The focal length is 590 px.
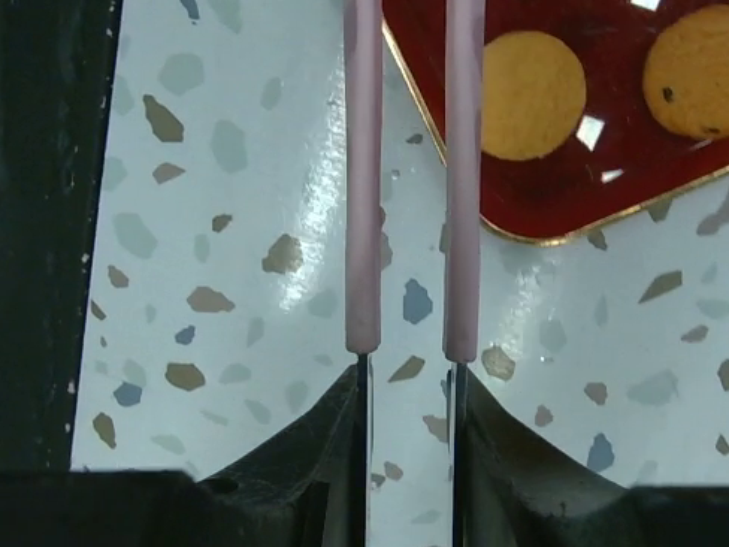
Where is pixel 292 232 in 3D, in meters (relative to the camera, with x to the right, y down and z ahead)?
(-0.028, -0.016, 0.238)

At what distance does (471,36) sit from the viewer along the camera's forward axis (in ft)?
0.312

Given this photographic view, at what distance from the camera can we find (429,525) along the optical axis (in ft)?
0.876

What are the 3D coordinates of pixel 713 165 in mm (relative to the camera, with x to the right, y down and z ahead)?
(112, -35, 181)

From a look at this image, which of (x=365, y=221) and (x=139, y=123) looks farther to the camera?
(x=139, y=123)

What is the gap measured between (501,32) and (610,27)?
0.035 meters

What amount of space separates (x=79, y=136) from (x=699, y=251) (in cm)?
24.2

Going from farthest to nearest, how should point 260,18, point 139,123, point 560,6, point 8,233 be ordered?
point 8,233, point 139,123, point 260,18, point 560,6

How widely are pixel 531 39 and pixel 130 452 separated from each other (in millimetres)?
254

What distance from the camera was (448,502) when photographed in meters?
0.261

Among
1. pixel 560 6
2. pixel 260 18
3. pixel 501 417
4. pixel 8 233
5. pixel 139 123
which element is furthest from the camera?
pixel 8 233

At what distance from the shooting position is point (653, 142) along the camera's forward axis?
0.643 feet

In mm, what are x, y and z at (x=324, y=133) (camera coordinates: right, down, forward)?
(-14, -52, 224)

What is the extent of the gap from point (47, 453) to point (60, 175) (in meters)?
0.141

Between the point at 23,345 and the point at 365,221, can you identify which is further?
the point at 23,345

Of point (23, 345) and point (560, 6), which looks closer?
point (560, 6)

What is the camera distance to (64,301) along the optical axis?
270 millimetres

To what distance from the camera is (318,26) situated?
8.39 inches

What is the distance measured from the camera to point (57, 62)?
23.7 cm

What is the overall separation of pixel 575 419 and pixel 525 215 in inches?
3.61

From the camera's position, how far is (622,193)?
19.4 cm

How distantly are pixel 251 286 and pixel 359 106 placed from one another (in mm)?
160

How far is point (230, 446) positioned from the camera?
0.277 m
